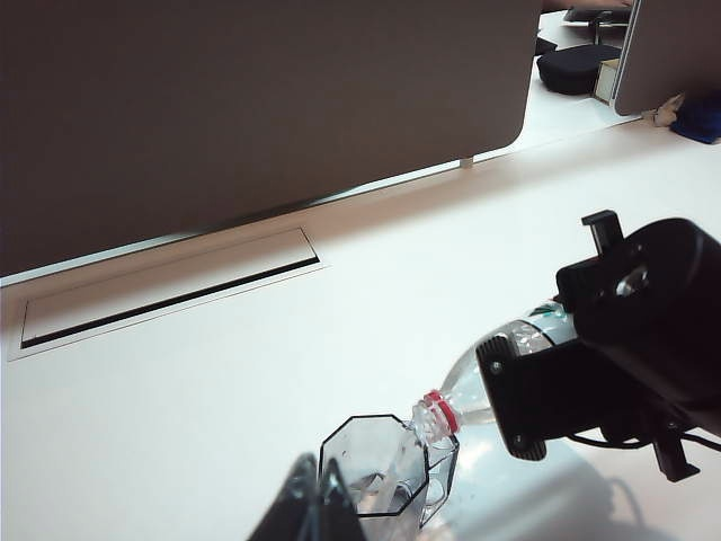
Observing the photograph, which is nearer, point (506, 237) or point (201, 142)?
point (201, 142)

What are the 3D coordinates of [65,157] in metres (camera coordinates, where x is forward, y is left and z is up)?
(0.615, 0.364, 0.137)

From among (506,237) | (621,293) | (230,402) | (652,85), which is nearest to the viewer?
(621,293)

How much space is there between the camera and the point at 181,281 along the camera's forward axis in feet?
2.273

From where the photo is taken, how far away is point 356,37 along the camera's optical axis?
0.661m

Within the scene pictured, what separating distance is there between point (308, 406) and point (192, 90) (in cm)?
40.0

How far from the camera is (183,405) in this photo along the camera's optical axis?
1.764ft

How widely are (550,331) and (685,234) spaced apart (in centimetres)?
12.2

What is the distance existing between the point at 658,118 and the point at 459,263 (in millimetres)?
578

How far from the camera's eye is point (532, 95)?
1116 mm

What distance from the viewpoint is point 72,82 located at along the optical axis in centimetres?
56.7

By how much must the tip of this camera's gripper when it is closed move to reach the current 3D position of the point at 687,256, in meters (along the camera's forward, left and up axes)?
(0.110, -0.136, 0.044)

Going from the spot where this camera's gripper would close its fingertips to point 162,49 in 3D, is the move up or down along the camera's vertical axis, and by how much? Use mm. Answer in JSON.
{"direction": "up", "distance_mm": 290}

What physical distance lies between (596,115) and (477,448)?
2.630 feet

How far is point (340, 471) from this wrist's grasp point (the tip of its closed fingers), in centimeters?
34.3

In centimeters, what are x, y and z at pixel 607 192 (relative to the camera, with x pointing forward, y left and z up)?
(80.7, -37.3, 12.5)

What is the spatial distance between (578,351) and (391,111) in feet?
1.775

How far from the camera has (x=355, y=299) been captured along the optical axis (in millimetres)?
648

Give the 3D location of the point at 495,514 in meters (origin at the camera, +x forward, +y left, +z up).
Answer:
(0.433, -0.105, -0.204)

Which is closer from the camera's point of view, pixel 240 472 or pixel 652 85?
pixel 240 472

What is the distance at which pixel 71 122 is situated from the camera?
59.3 cm

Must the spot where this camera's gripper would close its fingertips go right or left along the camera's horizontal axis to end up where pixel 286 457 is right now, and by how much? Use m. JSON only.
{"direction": "left", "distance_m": 0.070}

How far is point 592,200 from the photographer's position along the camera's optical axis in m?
0.792

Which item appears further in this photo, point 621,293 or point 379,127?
point 379,127

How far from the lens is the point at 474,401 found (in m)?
0.349

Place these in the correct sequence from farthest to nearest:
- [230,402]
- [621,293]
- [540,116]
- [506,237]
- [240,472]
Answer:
1. [540,116]
2. [506,237]
3. [230,402]
4. [240,472]
5. [621,293]

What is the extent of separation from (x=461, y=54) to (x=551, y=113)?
0.388 m
